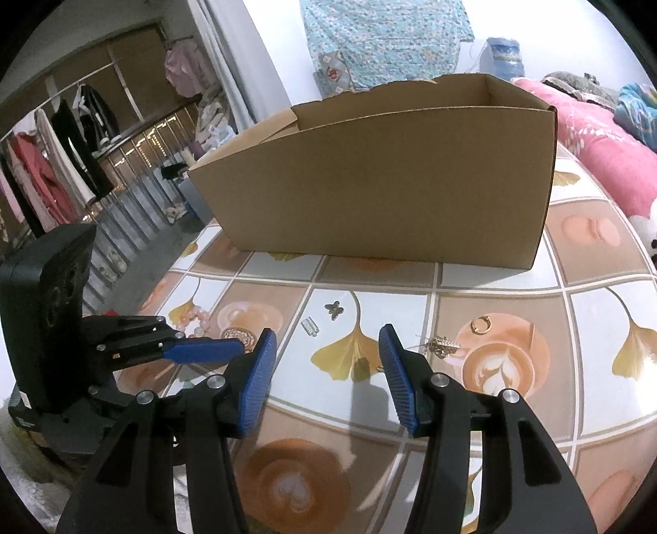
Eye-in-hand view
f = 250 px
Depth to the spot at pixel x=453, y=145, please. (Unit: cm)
10.4 centimeters
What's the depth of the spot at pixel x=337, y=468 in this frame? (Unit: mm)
103 millimeters
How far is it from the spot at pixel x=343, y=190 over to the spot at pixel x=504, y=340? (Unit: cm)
13.8 centimeters
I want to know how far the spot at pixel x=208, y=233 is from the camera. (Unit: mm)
359 millimeters
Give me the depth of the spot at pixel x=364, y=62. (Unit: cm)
150.0 centimeters
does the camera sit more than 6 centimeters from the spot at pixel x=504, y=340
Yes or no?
yes
